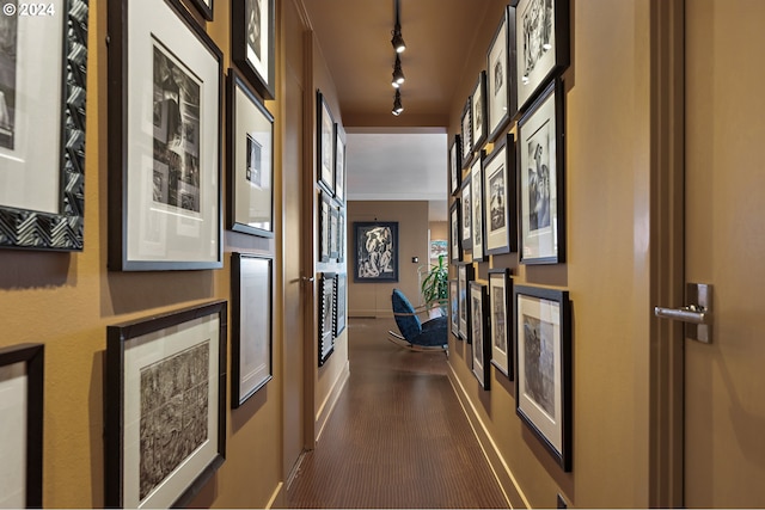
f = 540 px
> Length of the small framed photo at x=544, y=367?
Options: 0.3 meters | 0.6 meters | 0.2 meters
0.6 meters
